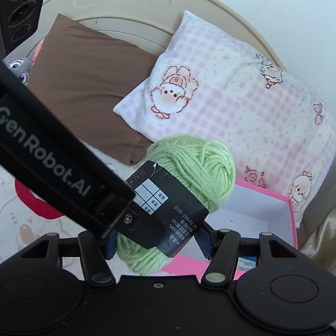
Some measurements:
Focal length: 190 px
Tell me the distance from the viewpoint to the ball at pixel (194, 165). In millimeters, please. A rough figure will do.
120 mm
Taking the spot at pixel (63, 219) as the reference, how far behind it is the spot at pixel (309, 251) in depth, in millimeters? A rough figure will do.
165 mm
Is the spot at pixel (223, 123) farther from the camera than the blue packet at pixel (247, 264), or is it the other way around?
the spot at pixel (223, 123)
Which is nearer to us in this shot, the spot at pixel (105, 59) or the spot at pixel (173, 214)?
the spot at pixel (173, 214)
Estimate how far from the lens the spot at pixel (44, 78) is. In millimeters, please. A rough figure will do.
548 mm
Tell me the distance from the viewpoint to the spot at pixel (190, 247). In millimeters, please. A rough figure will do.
371 mm
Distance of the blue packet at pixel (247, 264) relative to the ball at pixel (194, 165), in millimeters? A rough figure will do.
346 mm
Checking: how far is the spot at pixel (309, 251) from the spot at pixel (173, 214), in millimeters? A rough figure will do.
745 mm
